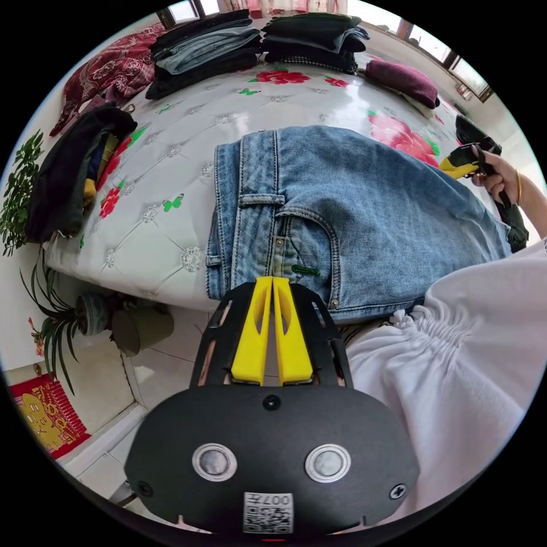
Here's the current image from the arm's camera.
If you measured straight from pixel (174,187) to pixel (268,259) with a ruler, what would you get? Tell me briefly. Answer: Roughly 19.2 cm.
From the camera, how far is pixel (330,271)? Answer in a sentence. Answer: It's about 16.8 cm away.
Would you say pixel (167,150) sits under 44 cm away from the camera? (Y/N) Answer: Y
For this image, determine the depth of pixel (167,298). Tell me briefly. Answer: 20.1 cm from the camera.
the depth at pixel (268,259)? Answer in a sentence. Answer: Its depth is about 15.7 cm.
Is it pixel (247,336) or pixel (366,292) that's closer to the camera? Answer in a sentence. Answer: That would be pixel (247,336).
